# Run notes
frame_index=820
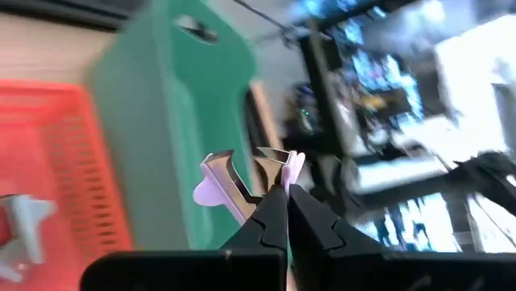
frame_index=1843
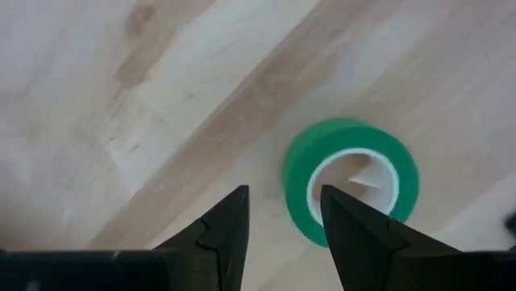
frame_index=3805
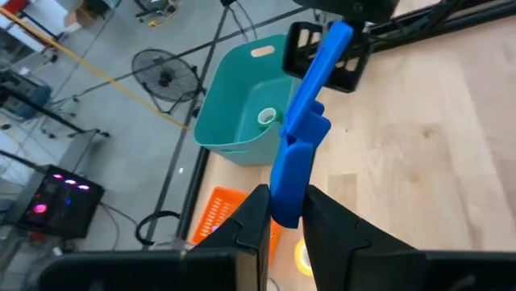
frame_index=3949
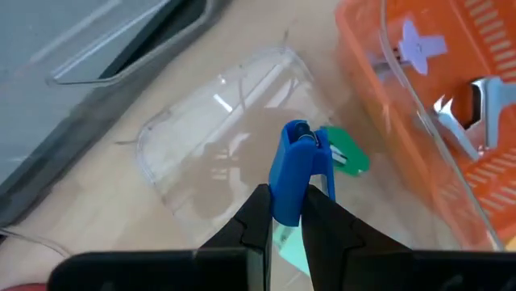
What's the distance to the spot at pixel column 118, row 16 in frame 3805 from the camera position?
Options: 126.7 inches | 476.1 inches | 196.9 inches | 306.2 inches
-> 196.9 inches
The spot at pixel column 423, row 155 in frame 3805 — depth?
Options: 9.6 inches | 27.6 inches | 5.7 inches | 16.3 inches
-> 16.3 inches
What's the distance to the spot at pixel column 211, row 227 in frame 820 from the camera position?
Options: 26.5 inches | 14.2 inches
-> 14.2 inches
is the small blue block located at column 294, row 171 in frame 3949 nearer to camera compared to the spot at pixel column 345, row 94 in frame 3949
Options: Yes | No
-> Yes
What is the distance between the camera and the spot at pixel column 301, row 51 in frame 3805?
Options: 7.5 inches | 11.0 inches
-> 7.5 inches
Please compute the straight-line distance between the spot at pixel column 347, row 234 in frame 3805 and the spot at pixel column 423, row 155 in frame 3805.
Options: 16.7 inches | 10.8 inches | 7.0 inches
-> 16.7 inches
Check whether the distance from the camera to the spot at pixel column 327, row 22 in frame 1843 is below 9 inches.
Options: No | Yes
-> Yes
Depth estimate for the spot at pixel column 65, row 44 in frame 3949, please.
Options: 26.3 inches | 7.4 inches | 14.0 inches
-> 7.4 inches
